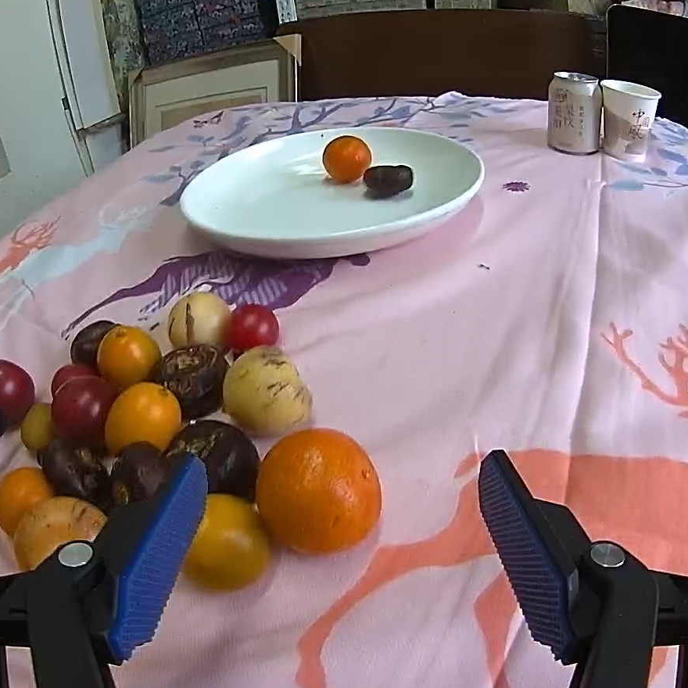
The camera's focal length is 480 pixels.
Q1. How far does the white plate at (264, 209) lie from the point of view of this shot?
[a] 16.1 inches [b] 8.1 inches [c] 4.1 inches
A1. a

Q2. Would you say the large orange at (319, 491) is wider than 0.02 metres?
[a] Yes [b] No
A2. a

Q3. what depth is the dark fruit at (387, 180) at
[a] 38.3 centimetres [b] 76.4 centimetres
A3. a

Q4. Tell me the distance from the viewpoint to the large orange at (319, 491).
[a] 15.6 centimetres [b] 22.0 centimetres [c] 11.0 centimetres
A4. a

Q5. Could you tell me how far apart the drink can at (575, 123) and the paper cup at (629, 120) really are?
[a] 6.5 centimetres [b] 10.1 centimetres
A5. a

